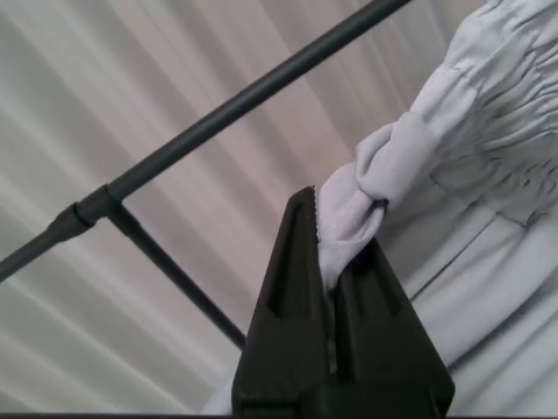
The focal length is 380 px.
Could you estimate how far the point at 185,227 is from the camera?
115.1cm

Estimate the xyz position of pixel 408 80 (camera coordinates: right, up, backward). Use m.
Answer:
(0.382, 0.377, -1.093)

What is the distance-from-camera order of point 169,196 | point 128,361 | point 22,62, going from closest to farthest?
point 22,62 < point 169,196 < point 128,361

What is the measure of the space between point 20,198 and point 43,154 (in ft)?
0.482

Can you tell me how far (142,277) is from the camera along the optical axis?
3.863 ft

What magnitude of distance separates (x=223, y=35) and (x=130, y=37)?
0.749ft

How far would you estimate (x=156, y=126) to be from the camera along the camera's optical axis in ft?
3.331

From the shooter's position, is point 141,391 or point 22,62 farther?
point 141,391

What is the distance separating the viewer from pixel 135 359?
1.295m

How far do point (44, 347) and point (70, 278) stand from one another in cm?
26.9

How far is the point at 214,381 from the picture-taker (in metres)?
1.409

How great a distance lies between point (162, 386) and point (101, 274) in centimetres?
51.3

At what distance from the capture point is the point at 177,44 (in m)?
0.950

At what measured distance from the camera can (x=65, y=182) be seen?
1.022m

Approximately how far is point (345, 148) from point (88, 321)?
97.9cm

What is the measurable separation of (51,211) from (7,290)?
0.962 ft

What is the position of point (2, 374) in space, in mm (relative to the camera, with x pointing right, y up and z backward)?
(-890, -532, -1215)

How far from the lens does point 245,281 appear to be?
1270 millimetres

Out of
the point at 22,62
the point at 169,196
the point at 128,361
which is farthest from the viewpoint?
the point at 128,361

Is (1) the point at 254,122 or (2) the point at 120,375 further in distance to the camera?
(2) the point at 120,375

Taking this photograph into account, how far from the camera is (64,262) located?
112.3cm

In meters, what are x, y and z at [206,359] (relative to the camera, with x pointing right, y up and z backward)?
(-0.262, -0.544, -1.369)
